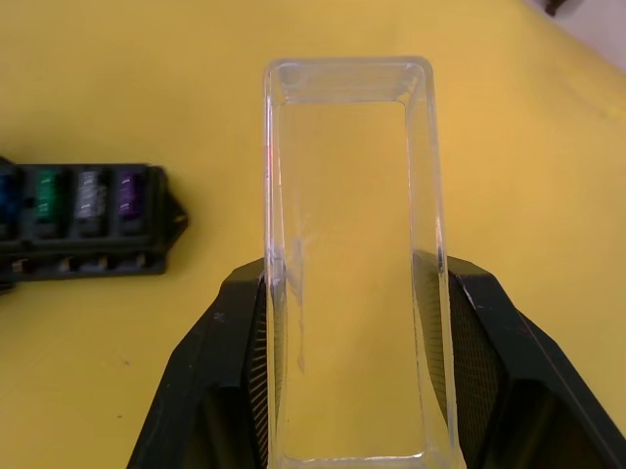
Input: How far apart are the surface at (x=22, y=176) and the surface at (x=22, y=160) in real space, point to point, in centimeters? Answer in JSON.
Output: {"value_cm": 3.8}
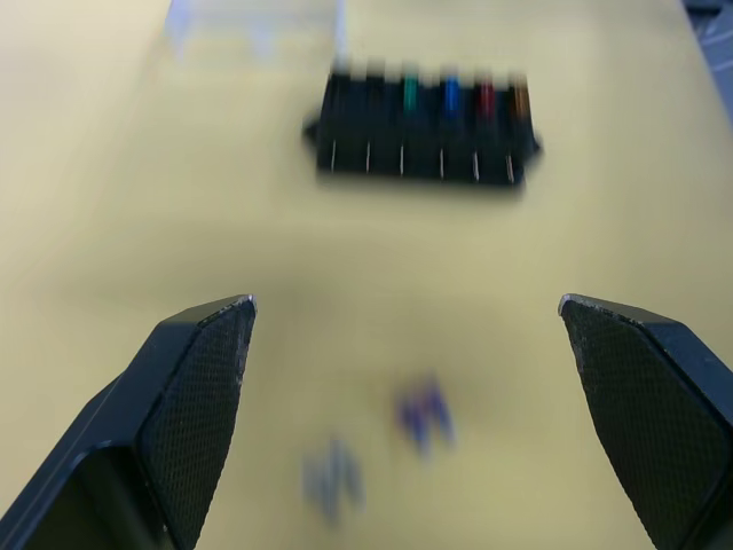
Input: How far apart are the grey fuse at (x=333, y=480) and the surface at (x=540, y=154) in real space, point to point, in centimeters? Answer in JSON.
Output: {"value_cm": 17.1}
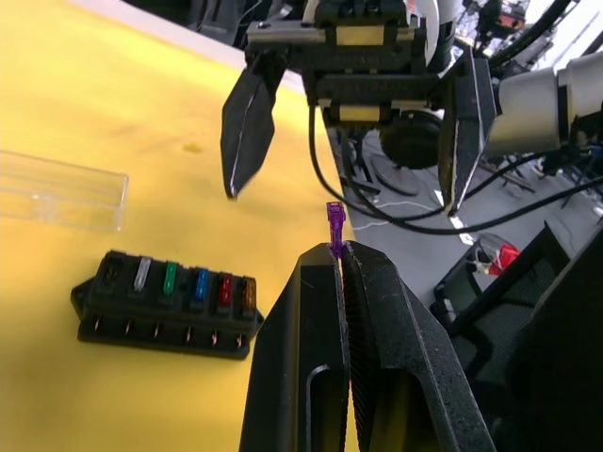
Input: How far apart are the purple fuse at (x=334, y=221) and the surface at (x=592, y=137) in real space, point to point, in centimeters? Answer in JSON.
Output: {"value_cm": 29.2}
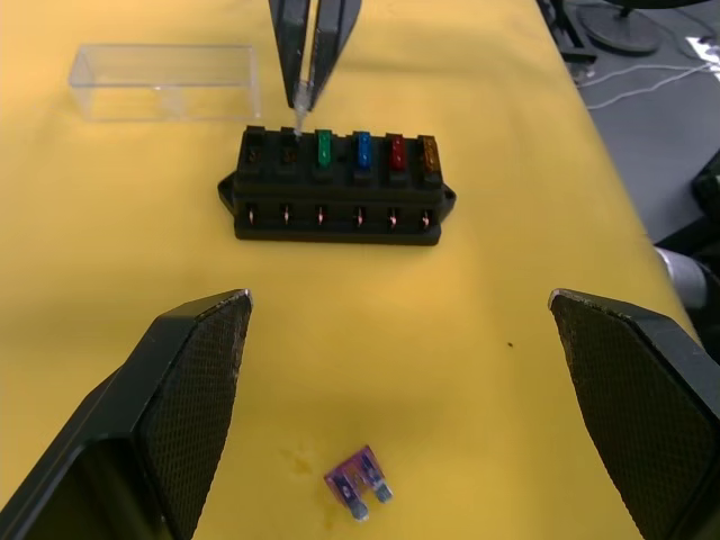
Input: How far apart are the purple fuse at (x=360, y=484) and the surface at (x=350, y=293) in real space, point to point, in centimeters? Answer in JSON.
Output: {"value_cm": 7.3}
